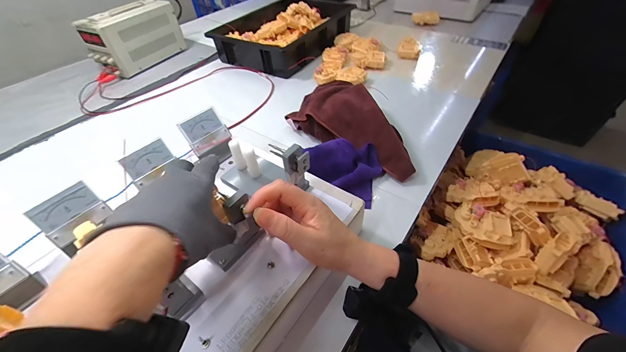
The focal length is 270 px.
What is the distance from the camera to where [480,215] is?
0.504 meters

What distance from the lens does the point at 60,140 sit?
629 mm

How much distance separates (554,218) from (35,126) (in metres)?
1.160

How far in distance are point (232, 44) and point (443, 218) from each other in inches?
30.11

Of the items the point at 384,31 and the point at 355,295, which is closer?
the point at 355,295

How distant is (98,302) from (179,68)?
0.952 metres

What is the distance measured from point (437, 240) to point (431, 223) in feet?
0.145

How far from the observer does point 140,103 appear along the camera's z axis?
73.5 centimetres

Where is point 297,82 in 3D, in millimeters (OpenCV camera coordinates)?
(-43, -270, 779)

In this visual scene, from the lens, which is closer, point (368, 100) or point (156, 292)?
point (156, 292)

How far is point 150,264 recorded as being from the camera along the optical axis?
0.507 ft

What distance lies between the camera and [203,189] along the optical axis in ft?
0.769

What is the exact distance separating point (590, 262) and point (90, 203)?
79.3 centimetres

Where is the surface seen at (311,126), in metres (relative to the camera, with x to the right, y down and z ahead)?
(-0.003, -0.103, 0.561)

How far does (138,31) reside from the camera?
0.821m

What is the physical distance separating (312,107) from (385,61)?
16.59 inches

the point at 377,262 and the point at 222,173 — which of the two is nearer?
the point at 377,262

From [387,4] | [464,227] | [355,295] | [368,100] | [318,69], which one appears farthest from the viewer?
[387,4]

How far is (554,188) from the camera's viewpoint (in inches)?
22.08

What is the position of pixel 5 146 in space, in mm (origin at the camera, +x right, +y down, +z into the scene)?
(-698, -66, 618)

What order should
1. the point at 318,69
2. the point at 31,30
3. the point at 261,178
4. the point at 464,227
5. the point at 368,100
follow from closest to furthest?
the point at 261,178, the point at 464,227, the point at 368,100, the point at 318,69, the point at 31,30

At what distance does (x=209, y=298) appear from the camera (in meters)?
0.295

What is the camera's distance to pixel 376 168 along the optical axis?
50.2cm
